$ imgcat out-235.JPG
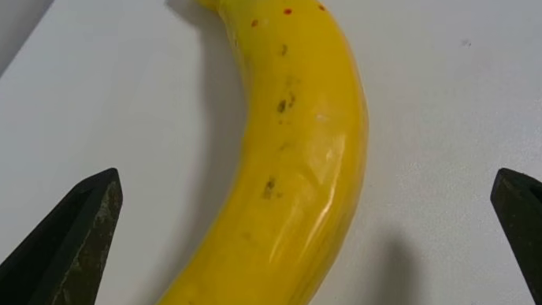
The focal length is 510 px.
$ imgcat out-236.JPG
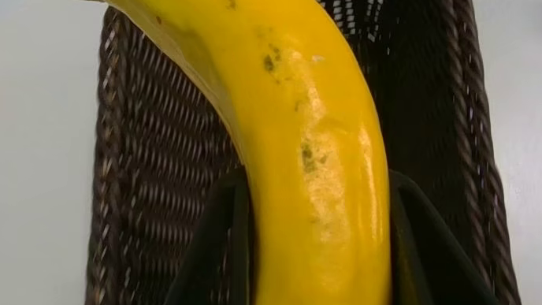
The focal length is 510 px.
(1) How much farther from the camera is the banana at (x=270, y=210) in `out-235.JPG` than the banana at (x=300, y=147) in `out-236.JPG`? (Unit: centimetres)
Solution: 2.6 centimetres
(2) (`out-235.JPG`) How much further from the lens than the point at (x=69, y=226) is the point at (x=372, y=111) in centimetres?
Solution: 8.5 centimetres
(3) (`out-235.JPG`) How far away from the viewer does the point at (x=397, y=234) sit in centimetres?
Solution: 16.7 centimetres
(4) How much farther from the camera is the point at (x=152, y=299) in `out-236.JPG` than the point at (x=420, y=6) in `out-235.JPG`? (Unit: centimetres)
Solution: 10.3 centimetres
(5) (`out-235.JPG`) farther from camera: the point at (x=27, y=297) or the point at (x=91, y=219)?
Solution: the point at (x=91, y=219)
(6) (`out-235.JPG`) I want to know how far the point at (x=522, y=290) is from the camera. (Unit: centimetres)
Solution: 15.8 centimetres
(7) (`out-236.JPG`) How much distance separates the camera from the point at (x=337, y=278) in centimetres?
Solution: 9.0 centimetres
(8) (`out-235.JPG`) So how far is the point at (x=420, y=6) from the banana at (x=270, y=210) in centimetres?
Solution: 11.5 centimetres
